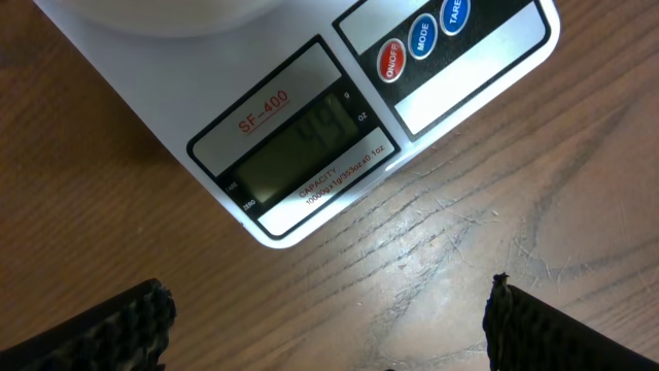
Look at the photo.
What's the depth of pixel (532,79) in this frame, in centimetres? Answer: 14.9 centimetres
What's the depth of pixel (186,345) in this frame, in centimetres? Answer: 18.0 centimetres
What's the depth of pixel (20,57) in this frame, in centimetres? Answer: 14.3 centimetres
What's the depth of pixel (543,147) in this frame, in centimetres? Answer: 15.7 centimetres
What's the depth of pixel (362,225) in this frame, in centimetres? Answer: 16.5 centimetres
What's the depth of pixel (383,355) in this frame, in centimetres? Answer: 18.5 centimetres
